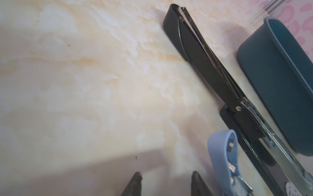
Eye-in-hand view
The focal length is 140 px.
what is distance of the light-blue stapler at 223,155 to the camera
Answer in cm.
~9.5 cm
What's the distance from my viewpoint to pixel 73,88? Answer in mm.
~107 mm
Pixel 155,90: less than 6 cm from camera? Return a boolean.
false
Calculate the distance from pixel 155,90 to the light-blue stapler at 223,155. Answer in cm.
~8.1 cm
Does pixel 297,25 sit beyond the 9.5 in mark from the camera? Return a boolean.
true
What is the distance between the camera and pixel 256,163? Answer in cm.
~16.0 cm
